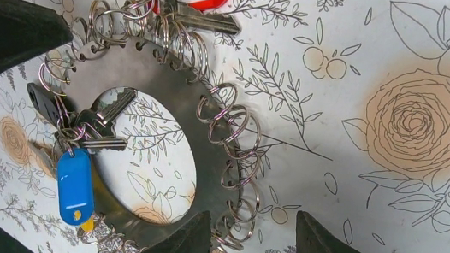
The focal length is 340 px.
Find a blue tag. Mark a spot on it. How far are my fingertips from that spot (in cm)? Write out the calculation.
Where the fingertips would meet: at (252, 218), depth ≈ 14.9 cm
Blue tag: at (75, 188), depth ≈ 20.9 cm
Ahead = object depth − fingertip depth = 20.9 − 14.9 = 6.0 cm
Right of the fingertips ≈ -11.1 cm
Down from the fingertips ≈ -1.1 cm
Total distance = √(ahead² + right² + down²) = √(6.0² + (-11.1)² + (-1.1)²) = 12.7 cm
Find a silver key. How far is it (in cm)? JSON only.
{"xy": [217, 22], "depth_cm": 15.0}
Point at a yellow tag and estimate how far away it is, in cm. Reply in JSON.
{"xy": [88, 223], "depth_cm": 21.9}
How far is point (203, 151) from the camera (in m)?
0.177
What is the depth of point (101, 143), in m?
0.211
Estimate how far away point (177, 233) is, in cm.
11.5
